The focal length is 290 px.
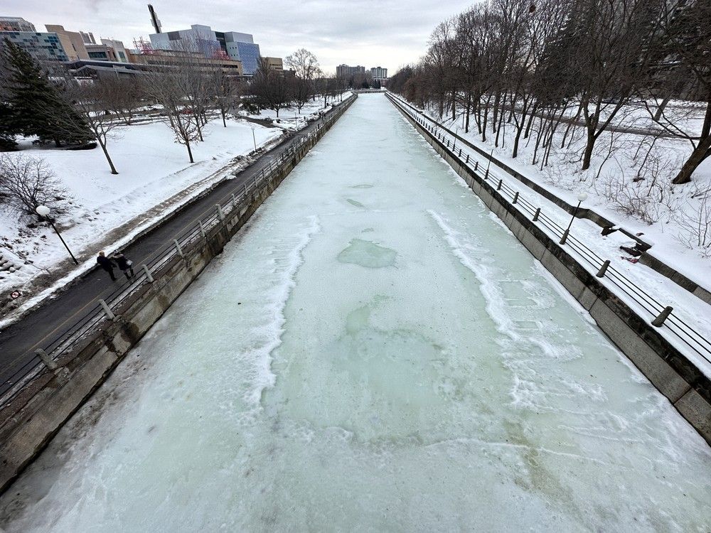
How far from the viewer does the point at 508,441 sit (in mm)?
6465

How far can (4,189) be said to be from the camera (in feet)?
42.0

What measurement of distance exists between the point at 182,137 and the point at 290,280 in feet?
71.8

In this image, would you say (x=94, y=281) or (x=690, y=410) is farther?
(x=94, y=281)

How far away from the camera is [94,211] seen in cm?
1487

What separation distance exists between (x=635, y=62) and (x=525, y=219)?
9.86 metres

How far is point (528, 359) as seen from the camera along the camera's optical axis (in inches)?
325

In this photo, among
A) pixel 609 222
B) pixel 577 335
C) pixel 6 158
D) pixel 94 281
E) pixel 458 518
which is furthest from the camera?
pixel 6 158

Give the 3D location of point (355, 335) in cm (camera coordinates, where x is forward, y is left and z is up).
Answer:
(916, -1, -215)

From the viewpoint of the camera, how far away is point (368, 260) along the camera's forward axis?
42.4 ft

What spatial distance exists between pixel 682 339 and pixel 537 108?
22.1 meters

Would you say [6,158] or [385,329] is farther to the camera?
[6,158]

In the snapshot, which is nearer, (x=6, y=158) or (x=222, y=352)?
(x=222, y=352)

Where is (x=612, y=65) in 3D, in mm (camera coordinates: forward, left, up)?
(14609, -12747, 9961)

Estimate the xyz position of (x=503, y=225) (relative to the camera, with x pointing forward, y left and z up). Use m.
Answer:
(16.20, -8.15, 2.25)

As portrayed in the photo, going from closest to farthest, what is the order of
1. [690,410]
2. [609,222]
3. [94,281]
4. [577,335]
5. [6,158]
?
[690,410] < [577,335] < [94,281] < [609,222] < [6,158]

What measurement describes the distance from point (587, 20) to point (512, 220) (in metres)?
12.5

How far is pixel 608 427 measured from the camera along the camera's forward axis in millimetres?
6699

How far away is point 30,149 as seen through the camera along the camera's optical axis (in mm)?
20766

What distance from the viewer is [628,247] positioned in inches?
431

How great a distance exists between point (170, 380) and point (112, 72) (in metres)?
75.0

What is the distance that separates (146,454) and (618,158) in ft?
79.3

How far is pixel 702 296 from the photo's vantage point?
8.40 metres
